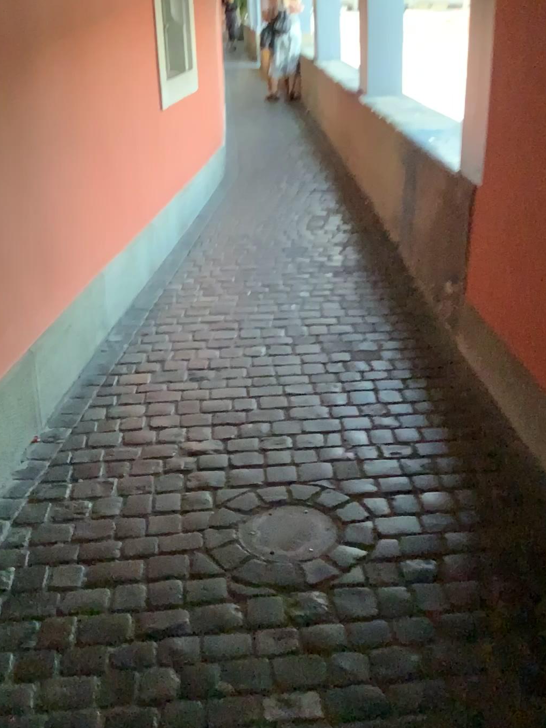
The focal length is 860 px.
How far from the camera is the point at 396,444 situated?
263 cm

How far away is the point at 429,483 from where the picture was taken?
7.92 ft

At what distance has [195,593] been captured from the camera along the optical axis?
6.66 feet

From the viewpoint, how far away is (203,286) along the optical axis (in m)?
4.03

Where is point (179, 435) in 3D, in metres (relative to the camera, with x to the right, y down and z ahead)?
(-0.30, 0.23, 2.73)

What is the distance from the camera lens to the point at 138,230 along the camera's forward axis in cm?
405

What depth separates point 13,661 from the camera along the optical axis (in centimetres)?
186

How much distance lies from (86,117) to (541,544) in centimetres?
223

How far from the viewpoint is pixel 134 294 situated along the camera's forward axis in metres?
3.93

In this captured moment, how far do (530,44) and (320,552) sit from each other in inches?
61.9

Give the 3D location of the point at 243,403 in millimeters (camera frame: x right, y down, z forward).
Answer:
(-99, 133, 2923)

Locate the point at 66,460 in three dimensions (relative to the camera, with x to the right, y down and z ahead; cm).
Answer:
(-62, 29, 261)

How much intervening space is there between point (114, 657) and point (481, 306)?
1818 millimetres

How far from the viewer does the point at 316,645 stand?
6.11ft

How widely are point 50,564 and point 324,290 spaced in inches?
83.8

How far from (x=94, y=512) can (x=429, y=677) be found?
3.34ft

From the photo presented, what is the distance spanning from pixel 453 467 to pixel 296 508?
495mm

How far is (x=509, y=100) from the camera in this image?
2.65 meters

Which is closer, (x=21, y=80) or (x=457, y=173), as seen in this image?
(x=21, y=80)
